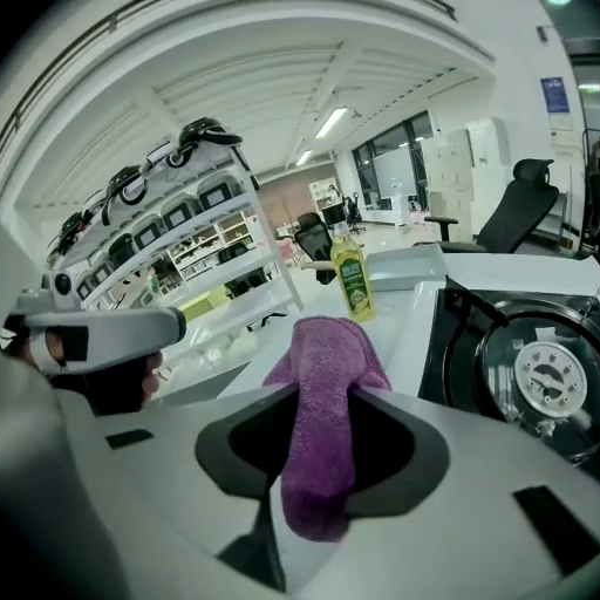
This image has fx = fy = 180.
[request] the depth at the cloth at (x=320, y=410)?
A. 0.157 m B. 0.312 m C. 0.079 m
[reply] C. 0.079 m
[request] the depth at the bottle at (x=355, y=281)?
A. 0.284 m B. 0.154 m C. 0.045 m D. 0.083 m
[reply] A. 0.284 m
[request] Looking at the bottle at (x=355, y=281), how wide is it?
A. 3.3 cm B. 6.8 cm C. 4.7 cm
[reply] C. 4.7 cm
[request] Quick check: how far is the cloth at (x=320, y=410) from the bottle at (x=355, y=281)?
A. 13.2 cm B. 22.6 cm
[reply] B. 22.6 cm
